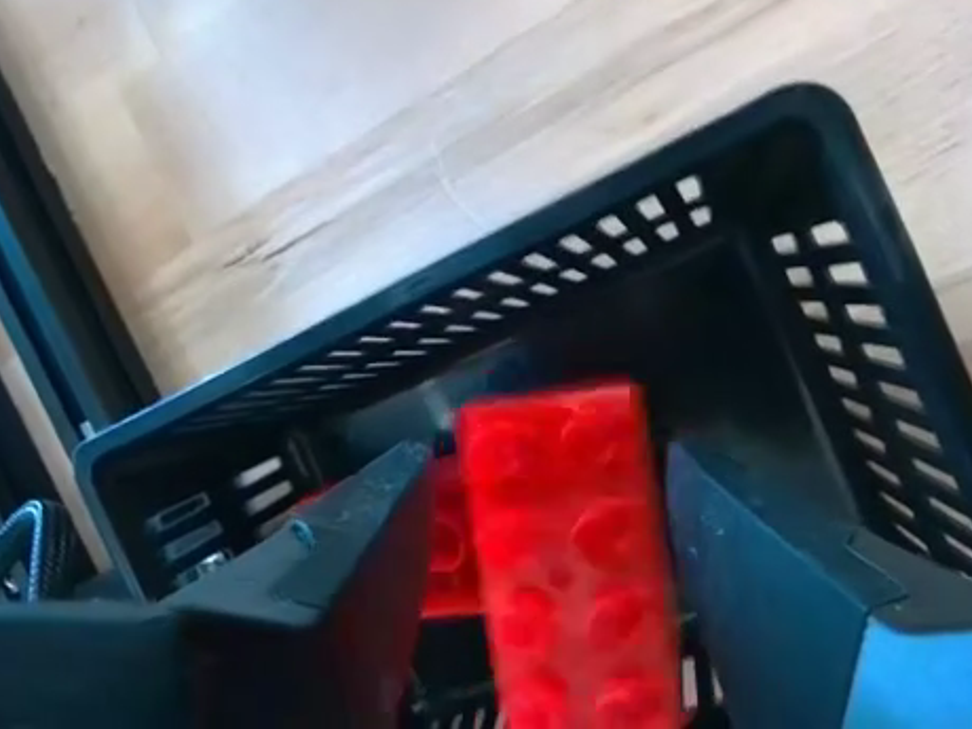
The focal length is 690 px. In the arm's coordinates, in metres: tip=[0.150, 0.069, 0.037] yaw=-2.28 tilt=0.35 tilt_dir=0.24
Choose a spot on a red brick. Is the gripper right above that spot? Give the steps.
Red brick: at (556, 529)
Going straight down, the gripper lands at: (567, 466)
Offset right in the image ≈ -0.002 m
Offset up in the image ≈ -0.011 m
Image right, in the arm's axes = (cos(yaw), sin(yaw)) = (cos(-2.28), sin(-2.28)) = (-0.651, -0.759)
Image up, in the arm's axes = (-sin(yaw), cos(yaw)) = (0.759, -0.651)
Move = offset right * image right + offset up * image up = -0.002 * (-0.651, -0.759) + (-0.011) * (0.759, -0.651) = (-0.007, 0.009) m
Target = tip + move = (0.150, 0.069) + (-0.007, 0.009) = (0.143, 0.078) m
Distance to move = sqrt((-0.007)^2 + 0.009^2) = 0.011 m
Lined up (within 0.02 m)? 0.011 < 0.02, so yes
